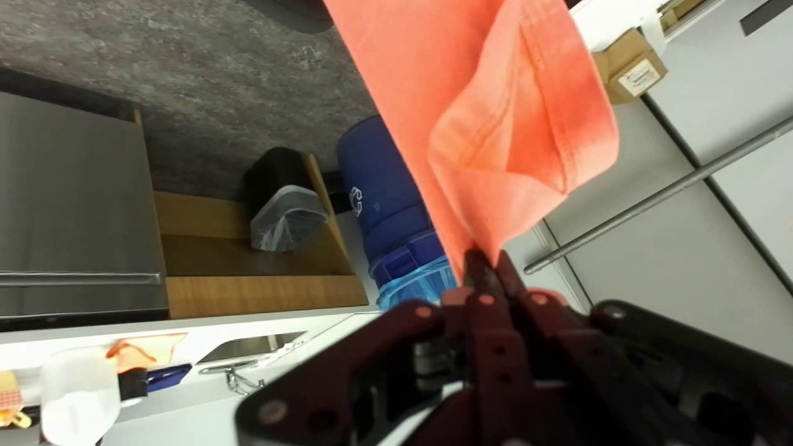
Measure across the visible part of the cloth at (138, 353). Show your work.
True size ≈ 20.4 cm
Edge pixels: (108, 359), (174, 346)
Size in pixels = √((174 - 108)² + (359 - 346)²) = 67 px
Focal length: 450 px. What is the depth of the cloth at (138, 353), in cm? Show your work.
Depth = focal length · true size / size in pixels = 450 · 20.4 / 67 = 137.0 cm
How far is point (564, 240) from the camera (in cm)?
218.9
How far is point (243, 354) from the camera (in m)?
1.867
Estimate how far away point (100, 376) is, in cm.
119.7
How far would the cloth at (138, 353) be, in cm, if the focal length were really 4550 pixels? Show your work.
Depth = focal length · true size / size in pixels = 4550 · 20.4 / 67 = 1385.4 cm
